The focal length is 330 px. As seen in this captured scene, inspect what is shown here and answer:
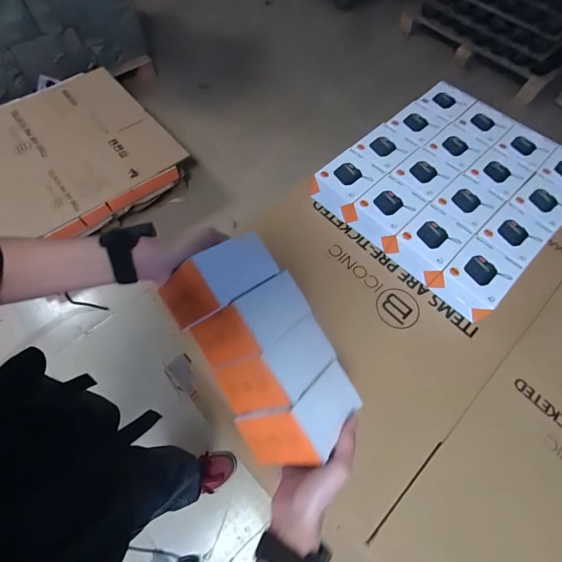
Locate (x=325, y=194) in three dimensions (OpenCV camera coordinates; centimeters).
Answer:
(8.8, -17.0, 65.7)

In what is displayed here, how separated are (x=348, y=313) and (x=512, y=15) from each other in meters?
2.146

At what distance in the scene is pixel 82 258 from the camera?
1.104ft

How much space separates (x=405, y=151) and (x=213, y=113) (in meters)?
1.626

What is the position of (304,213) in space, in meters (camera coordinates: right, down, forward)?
(0.050, -0.142, 0.702)

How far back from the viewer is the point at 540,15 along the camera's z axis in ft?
5.533

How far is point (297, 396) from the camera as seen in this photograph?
34.8 cm

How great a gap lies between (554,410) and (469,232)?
1.020ft

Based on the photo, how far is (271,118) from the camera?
198.4 cm

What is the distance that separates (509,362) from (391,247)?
0.876ft

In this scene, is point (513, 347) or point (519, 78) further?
point (519, 78)

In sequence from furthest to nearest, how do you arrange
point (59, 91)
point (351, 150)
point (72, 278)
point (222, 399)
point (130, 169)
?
point (59, 91) → point (130, 169) → point (222, 399) → point (351, 150) → point (72, 278)

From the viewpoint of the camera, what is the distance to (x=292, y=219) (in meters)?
0.718

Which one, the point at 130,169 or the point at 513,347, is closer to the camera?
the point at 513,347

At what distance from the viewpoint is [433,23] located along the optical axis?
197.9 cm

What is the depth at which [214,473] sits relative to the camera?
108.9 cm

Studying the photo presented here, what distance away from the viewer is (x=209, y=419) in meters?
1.207

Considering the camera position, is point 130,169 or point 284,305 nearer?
point 284,305

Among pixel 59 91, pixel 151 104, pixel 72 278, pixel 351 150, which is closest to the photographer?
pixel 72 278

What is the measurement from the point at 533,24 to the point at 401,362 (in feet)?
7.076

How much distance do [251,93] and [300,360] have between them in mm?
2065

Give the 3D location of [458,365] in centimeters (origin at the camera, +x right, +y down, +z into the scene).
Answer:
(29.8, 14.1, 55.8)

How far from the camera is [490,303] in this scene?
535mm
